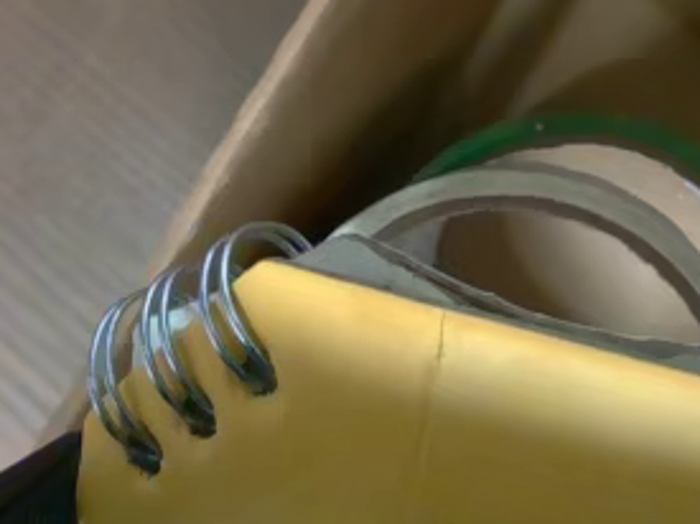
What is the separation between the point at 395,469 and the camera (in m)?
0.077

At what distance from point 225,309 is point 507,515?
32 mm

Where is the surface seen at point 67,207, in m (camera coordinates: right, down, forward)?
(-0.079, -0.016, 0.247)

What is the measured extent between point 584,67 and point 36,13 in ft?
0.501

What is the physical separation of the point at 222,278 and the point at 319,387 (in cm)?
1.4

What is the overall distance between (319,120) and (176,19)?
4.15 inches

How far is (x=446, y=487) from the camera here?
0.076 meters

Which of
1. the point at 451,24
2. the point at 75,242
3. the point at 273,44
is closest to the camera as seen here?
the point at 451,24

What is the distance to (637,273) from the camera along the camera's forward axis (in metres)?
0.204

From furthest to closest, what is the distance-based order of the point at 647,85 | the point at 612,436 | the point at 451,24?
1. the point at 647,85
2. the point at 451,24
3. the point at 612,436

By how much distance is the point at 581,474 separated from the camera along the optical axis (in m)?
0.072

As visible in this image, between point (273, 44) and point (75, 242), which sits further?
point (75, 242)

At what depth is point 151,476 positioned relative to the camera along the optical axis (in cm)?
8.3

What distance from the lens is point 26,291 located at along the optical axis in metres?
0.256

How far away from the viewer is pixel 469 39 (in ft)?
0.654

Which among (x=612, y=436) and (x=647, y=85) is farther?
(x=647, y=85)

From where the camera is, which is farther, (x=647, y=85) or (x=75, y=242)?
(x=75, y=242)

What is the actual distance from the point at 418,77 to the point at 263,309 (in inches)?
4.49

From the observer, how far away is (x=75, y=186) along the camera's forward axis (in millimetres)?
246

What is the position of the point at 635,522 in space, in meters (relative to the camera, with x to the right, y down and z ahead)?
(0.025, 0.023, 0.071)

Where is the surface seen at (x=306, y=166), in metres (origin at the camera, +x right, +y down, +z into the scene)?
(-0.007, -0.018, 0.154)

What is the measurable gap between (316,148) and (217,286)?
0.068 meters

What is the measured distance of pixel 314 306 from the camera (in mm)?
79
